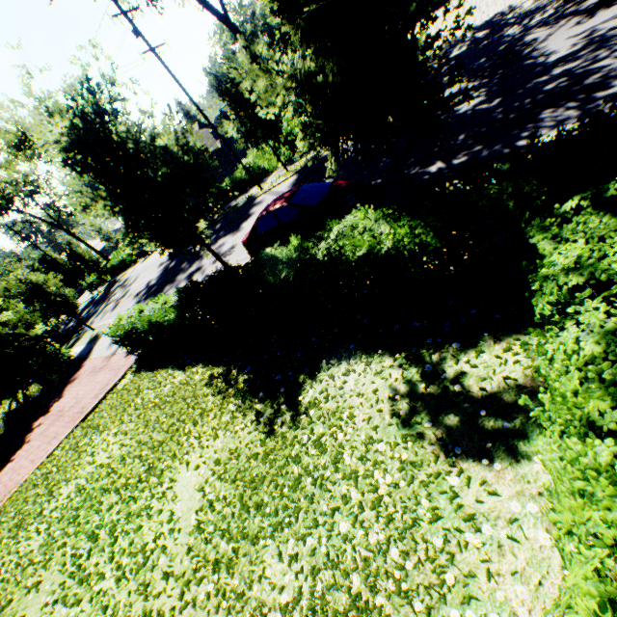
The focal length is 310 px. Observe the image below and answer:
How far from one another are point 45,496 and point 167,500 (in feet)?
18.4

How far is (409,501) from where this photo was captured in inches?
129

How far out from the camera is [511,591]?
240 cm

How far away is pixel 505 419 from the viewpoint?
132 inches

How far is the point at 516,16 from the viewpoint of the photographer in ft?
44.1

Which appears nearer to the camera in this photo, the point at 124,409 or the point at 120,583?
the point at 120,583

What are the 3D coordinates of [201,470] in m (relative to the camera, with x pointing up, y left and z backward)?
(-2.83, 1.86, -5.38)

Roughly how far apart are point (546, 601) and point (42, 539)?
362 inches

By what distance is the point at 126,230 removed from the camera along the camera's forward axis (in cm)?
923

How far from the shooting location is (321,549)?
3359 millimetres

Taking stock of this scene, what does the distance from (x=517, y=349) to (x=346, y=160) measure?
12860mm

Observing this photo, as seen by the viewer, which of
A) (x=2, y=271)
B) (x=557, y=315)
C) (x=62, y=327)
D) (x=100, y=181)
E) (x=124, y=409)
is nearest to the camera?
(x=557, y=315)

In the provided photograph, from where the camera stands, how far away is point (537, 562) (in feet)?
8.00

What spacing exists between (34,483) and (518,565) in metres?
12.3

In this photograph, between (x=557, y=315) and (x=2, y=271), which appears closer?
(x=557, y=315)

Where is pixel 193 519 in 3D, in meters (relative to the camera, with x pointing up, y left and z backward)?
(-3.21, 1.76, -4.71)

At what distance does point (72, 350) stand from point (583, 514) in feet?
99.9

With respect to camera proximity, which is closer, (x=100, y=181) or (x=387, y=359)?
(x=387, y=359)

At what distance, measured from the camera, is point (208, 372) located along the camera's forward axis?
826cm

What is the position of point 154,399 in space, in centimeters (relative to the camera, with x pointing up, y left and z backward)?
(-264, 445, -893)

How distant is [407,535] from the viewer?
3053mm

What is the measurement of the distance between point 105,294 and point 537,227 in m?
43.1

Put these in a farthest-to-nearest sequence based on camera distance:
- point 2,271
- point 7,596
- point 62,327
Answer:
point 2,271, point 62,327, point 7,596
